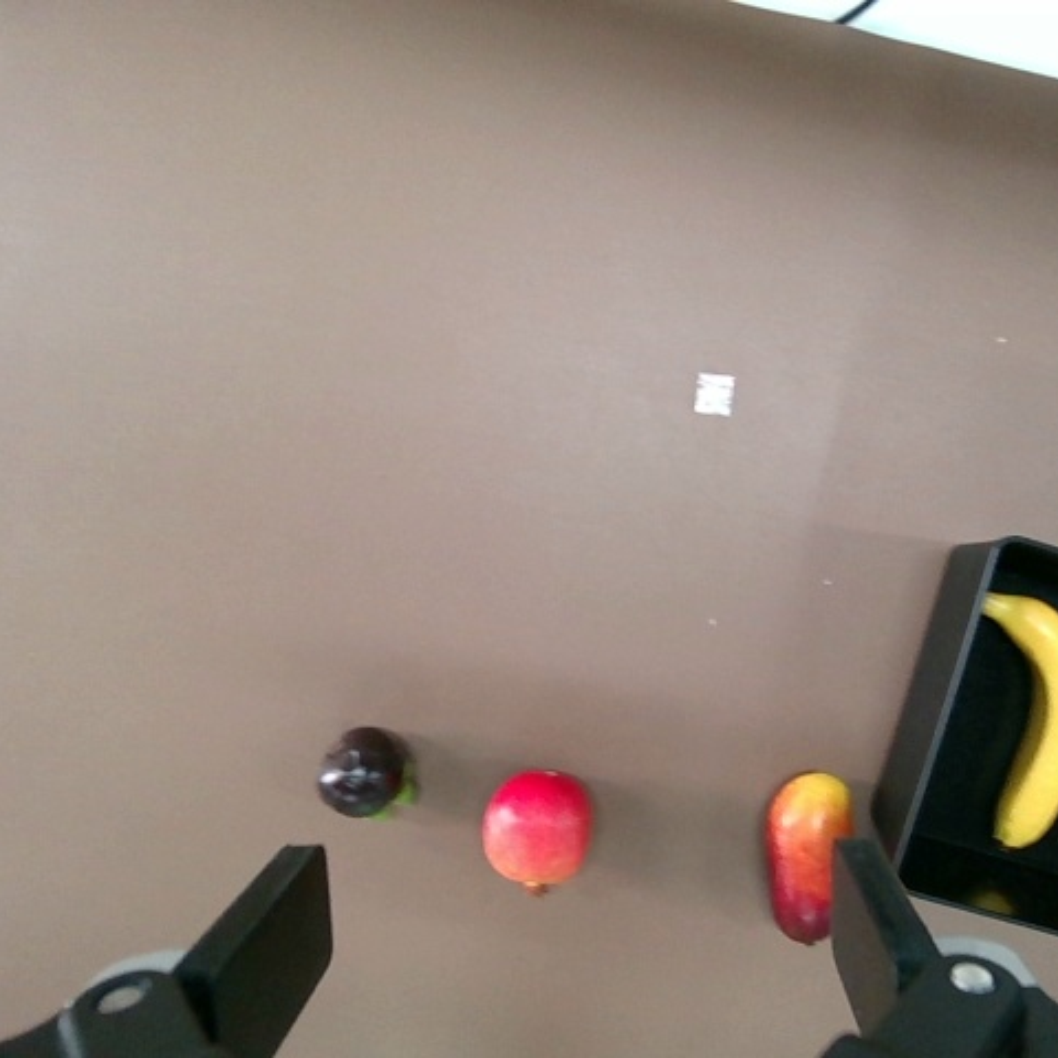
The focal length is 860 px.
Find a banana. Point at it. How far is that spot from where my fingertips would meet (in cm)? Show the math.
Where the fingertips would meet: pixel (585, 861), depth ~ 16.4 cm
Banana: pixel (1056, 739), depth ~ 60.1 cm
Forward = object depth - fingertip depth = 60.1 - 16.4 = 43.7 cm
Right of the fingertips ~ 30.6 cm
Down from the fingertips ~ 8.0 cm
Straight-line distance = sqrt(forward**2 + right**2 + down**2) = sqrt(43.7**2 + 30.6**2 + 8.0**2) = 53.9 cm
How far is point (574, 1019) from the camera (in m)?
0.65
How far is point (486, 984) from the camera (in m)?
0.65
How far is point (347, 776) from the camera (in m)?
0.58
